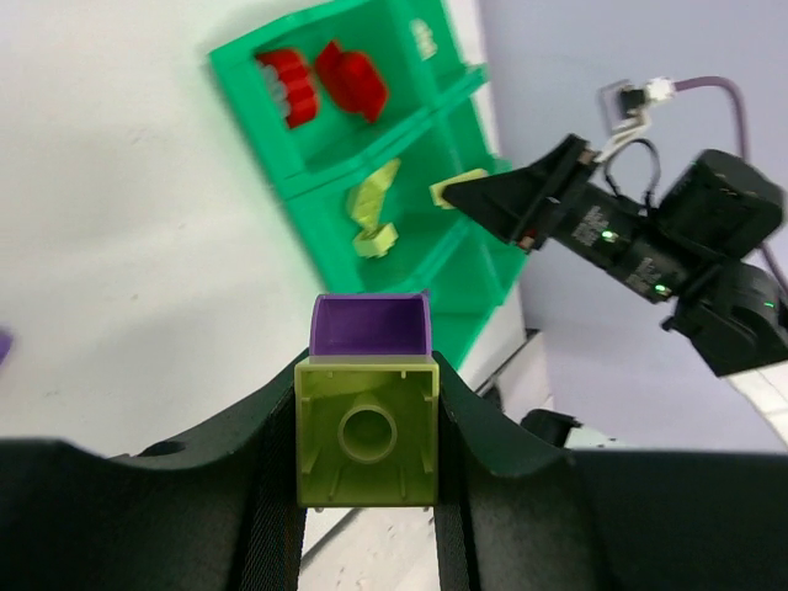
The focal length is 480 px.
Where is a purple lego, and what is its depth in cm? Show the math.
Position in the image: (360, 323)
Endpoints: (311, 325), (429, 323)
Size in pixels = √((429 - 311)² + (325 - 323)²) = 118 px
Physical size ≈ 3.1 cm
Distance from the camera = focal length · physical size / size in pixels = 480 · 3.1 / 118 = 12.6 cm
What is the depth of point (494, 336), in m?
0.756
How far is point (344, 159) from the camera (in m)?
0.396
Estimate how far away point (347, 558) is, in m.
0.491
